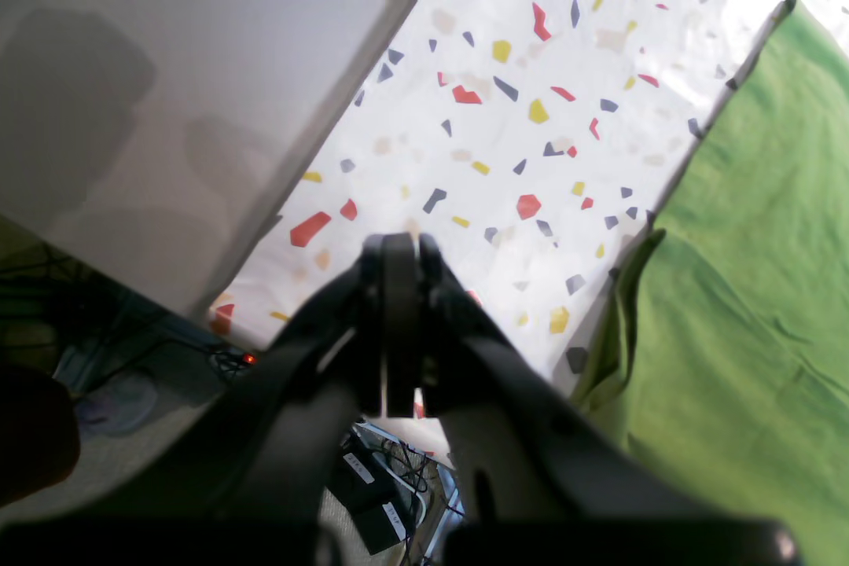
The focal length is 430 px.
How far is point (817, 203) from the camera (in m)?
0.246
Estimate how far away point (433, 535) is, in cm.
93.2
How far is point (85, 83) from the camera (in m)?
0.196
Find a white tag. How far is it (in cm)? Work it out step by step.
Position in the image: (390, 509)
Opposite edges: (386, 503), (404, 538)
Apparent size = sqrt((404 - 386)^2 + (538 - 503)^2) = 39 px
Physical size ≈ 8.5 cm
Depth = focal length * physical size / apparent size = 430 * 8.5 / 39 = 93.7 cm
